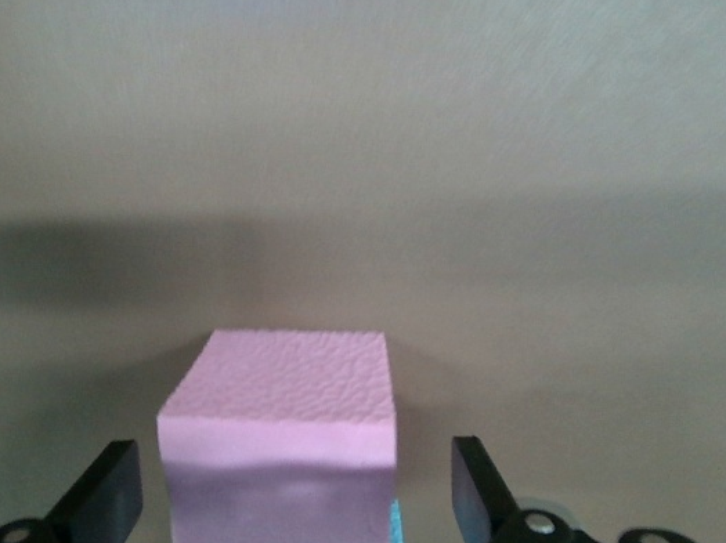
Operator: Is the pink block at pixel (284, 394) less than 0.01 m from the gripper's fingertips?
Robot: No.
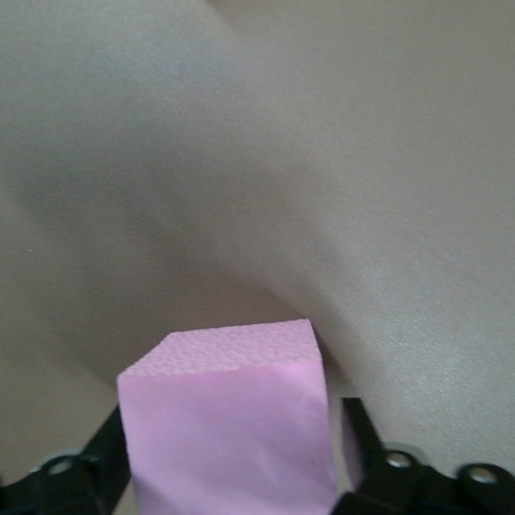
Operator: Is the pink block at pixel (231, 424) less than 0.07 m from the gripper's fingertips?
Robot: Yes.
